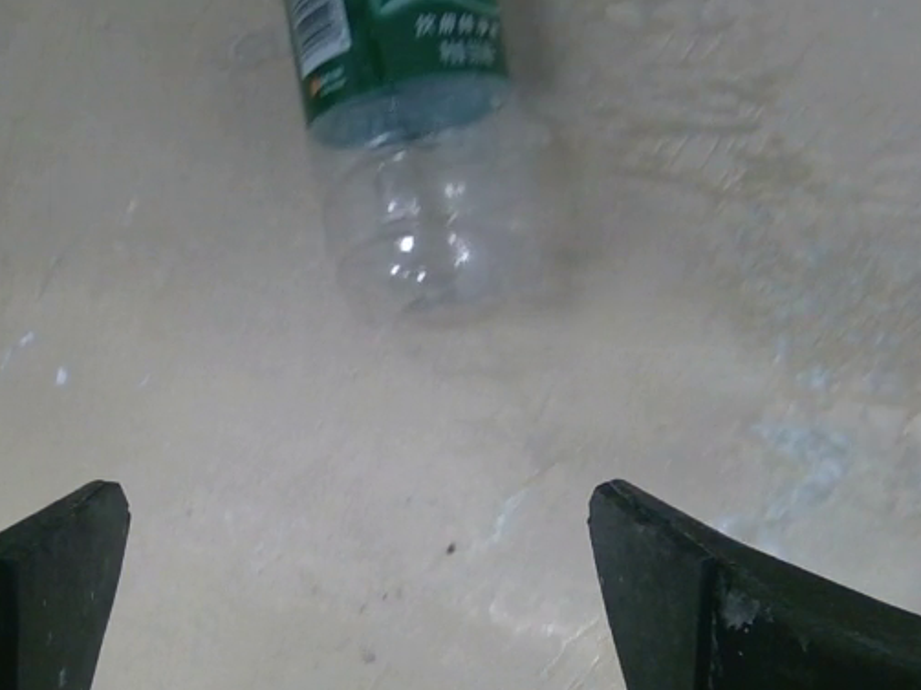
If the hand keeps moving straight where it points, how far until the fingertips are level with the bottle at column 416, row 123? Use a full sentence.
Counting only the direction the gripper points, the bottle at column 416, row 123 is ahead of the jaw tips by 11.8 centimeters.
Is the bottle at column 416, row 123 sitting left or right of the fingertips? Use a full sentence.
Relative to the gripper, the bottle at column 416, row 123 is on the right.
